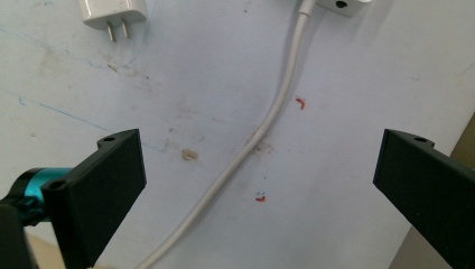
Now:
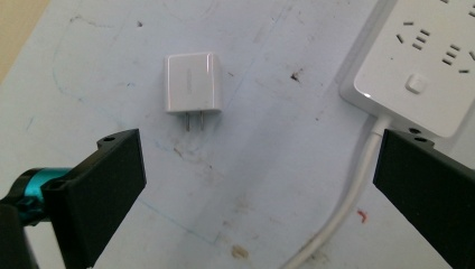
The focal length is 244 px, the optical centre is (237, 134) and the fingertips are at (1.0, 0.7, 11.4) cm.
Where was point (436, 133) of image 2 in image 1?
[362, 1]
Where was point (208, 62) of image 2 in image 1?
out of view
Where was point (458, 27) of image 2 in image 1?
out of view
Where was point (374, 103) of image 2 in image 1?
out of view
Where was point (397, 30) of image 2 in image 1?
out of view
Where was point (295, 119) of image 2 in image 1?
[223, 14]
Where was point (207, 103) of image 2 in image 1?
[122, 4]
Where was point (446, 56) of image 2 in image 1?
out of view
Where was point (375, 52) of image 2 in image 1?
out of view
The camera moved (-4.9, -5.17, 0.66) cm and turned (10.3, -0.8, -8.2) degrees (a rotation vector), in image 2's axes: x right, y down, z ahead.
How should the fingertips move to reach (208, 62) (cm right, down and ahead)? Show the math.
Match in image 1: out of view, so can't triangulate
Depth by eye ≈ 19.9 cm
Right of the camera = (x - centre x) * depth / focal length = (208 - 237) * 19.9 / 244 = -2.4 cm
Down from the camera = (y - centre y) * depth / focal length = (62 - 134) * 19.9 / 244 = -5.9 cm
Offset = (right, down, depth) - fingertips = (-2.4, -5.9, 19.9) - (1.0, 0.7, 11.4) = (-3.4, -6.6, 8.5) cm
Between the fingers? no
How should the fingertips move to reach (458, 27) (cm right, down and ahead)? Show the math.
Match in image 1: out of view, so can't triangulate
Depth by eye ≈ 18.9 cm
Right of the camera ≈ 17.3 cm
Down from the camera ≈ -8.4 cm
Offset = (right, down, depth) - fingertips = (17.3, -8.4, 18.9) - (1.0, 0.7, 11.4) = (16.3, -9.1, 7.5) cm
Between the fingers? no
